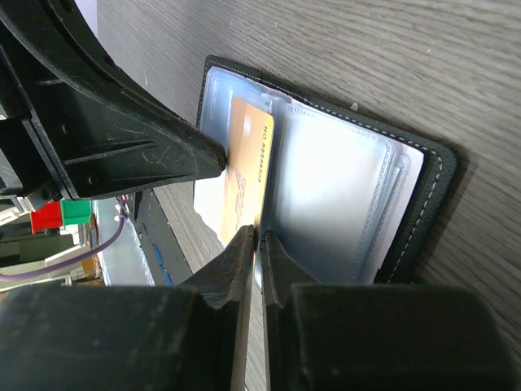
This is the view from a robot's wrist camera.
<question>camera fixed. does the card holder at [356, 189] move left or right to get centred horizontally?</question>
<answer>Left</answer>
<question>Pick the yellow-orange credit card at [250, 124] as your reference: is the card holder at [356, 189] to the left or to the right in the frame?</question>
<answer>Right</answer>
